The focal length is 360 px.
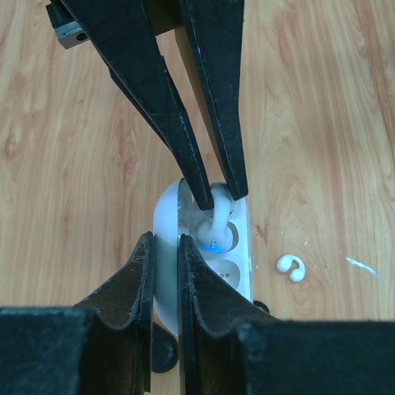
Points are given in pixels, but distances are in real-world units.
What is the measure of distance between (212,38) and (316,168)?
1.028ft

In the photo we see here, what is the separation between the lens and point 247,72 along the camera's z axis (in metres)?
0.46

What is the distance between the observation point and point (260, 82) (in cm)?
44.6

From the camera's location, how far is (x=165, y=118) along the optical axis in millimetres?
118

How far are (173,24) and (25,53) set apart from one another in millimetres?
560

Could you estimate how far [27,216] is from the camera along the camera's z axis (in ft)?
1.49

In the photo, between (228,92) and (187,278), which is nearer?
(187,278)

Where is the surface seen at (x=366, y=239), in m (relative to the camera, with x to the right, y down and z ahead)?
(0.165, 0.041, 0.359)

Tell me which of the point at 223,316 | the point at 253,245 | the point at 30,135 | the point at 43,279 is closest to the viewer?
the point at 223,316

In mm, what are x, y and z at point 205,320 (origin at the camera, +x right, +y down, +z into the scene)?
(1, 23, 67)

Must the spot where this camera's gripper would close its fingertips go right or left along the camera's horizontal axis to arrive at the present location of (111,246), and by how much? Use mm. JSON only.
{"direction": "left", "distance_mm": 90}

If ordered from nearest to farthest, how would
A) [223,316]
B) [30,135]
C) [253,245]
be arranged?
[223,316] < [253,245] < [30,135]

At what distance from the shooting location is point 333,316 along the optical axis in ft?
1.12

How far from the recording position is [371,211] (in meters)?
0.37

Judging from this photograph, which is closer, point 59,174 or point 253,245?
point 253,245

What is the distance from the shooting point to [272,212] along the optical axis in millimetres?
387

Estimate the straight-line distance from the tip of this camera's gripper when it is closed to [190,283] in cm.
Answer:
5.7

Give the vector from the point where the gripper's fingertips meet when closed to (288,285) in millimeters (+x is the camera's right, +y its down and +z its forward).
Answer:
(102, 69, 210)

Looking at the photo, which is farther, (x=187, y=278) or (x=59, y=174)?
(x=59, y=174)

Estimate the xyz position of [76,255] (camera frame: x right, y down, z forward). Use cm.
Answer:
(-14.6, 7.0, 42.0)

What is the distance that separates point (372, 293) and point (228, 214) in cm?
25.4

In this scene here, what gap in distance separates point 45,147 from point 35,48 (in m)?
0.19

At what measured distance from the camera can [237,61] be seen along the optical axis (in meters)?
0.11

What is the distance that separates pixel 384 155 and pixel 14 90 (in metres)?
0.52

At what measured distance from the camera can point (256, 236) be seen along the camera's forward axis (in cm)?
38.3

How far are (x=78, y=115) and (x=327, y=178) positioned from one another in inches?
13.31

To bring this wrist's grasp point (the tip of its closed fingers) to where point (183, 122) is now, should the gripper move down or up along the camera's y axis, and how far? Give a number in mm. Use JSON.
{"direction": "up", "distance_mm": 44}
